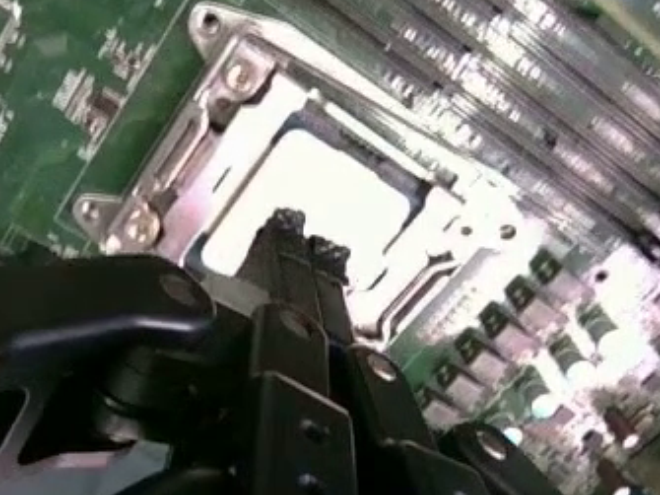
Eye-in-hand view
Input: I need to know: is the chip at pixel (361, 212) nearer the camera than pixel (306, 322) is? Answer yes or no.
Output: No
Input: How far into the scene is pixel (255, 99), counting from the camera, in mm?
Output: 186
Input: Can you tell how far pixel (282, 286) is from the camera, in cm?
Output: 13.7
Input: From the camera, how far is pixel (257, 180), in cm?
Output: 19.2
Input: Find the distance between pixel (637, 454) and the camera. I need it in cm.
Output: 25.6
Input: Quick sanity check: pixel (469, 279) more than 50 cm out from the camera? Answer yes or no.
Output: No
